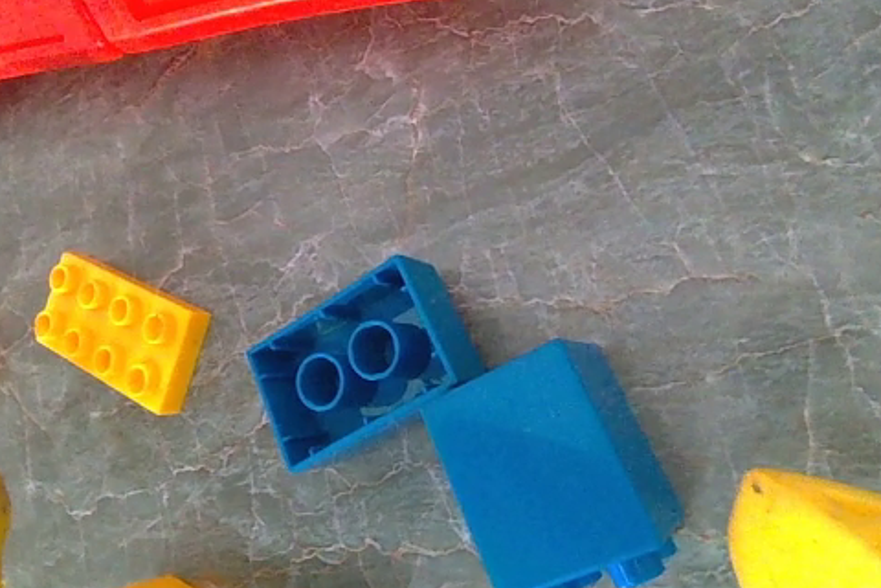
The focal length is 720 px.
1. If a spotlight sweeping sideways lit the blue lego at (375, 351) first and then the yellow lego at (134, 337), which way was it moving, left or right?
Left
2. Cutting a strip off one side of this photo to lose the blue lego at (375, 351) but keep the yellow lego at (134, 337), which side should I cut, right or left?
Right
